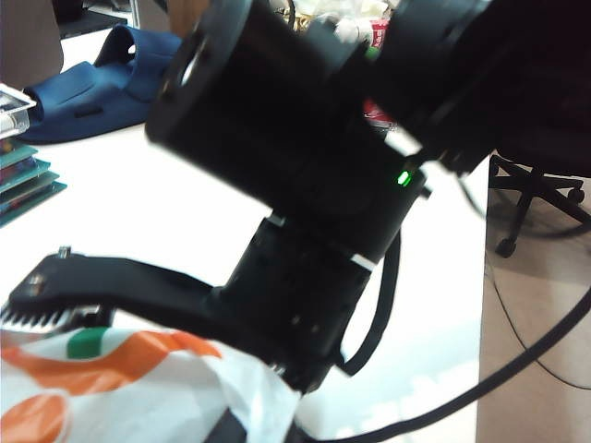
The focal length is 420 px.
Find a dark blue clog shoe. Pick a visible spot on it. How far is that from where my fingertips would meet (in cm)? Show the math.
Where the fingertips would meet: pixel (262, 390), depth ~ 9.5 cm
Dark blue clog shoe: pixel (93, 83), depth ~ 57.5 cm
Forward = object depth - fingertip depth = 57.5 - 9.5 = 48.0 cm
Right of the fingertips ~ -27.7 cm
Down from the fingertips ~ -22.8 cm
Distance = sqrt(forward**2 + right**2 + down**2) = sqrt(48.0**2 + (-27.7)**2 + (-22.8)**2) = 59.9 cm
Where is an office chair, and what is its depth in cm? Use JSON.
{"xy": [540, 185], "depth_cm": 176.4}
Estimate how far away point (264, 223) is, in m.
0.180
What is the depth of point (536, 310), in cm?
145.1
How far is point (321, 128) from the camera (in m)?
0.140
